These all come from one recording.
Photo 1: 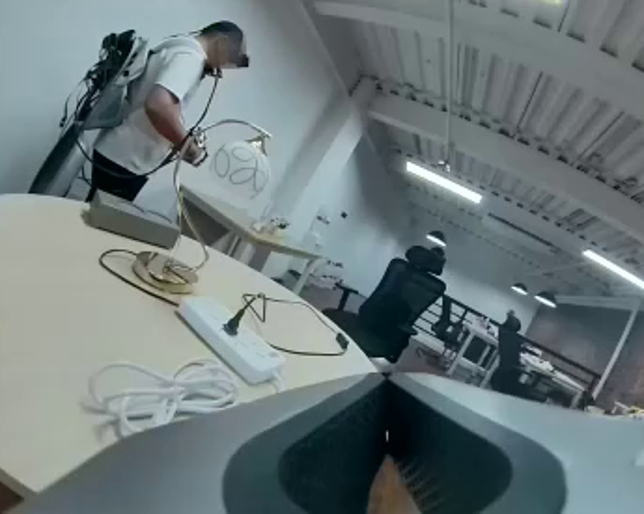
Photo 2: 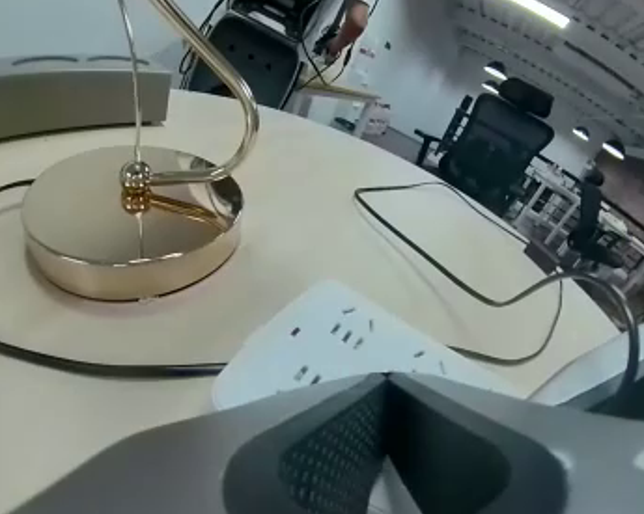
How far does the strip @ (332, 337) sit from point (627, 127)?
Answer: 6.31 meters.
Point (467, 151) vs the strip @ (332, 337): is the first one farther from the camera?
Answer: Yes.
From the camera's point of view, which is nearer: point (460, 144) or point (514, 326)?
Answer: Point (514, 326).
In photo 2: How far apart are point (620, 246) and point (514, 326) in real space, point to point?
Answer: 3.23 meters.
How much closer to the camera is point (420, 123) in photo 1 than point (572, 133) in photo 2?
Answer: 0.57 meters.
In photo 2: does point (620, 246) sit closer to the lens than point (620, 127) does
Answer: Yes.
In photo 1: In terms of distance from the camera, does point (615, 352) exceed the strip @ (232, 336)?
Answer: Yes.
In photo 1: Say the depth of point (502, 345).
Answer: 2.49 meters.
